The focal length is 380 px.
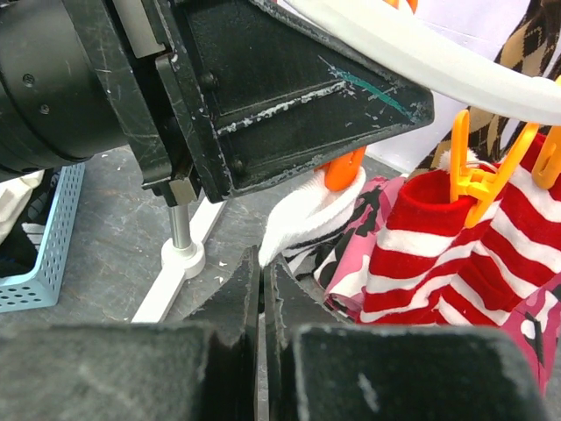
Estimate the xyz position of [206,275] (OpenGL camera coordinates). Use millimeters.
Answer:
(-101, -89, -511)

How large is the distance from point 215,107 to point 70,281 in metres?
0.465

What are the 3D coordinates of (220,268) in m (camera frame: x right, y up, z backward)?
(-0.083, -0.081, -0.521)

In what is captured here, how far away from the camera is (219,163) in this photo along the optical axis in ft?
0.407

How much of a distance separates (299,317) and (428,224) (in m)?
0.124

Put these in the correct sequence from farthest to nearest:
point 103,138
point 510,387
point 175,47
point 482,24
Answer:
point 482,24 → point 103,138 → point 175,47 → point 510,387

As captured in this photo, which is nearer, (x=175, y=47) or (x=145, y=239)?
(x=175, y=47)

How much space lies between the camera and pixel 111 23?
99mm

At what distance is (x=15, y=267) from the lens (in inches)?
15.81

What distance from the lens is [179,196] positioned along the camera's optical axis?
123mm

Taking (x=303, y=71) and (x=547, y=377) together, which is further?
(x=547, y=377)

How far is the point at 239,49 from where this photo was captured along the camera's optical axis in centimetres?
11.5

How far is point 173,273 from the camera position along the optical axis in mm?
483

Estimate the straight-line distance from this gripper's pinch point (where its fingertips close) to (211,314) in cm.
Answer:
6.9

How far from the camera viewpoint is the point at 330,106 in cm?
12.5

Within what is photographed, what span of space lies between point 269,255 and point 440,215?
9.5cm

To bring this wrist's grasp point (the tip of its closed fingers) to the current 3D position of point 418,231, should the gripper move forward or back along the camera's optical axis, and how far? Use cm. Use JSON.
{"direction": "forward", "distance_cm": 3.9}

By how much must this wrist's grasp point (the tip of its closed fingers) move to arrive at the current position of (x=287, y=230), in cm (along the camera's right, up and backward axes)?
(0.9, 1.1, 2.4)

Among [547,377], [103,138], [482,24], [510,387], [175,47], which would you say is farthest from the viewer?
[482,24]

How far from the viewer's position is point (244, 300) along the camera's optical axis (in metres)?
0.091

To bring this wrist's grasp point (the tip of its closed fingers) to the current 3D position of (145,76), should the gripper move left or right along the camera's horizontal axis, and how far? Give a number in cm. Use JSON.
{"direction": "left", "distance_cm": 3.3}

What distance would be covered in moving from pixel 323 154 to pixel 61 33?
90mm

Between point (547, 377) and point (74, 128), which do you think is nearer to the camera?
point (74, 128)

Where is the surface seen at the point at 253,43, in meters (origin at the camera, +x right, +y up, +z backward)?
(-0.008, 0.051, -0.115)

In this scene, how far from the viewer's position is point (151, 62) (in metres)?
0.112

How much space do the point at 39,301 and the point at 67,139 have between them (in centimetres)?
40.9
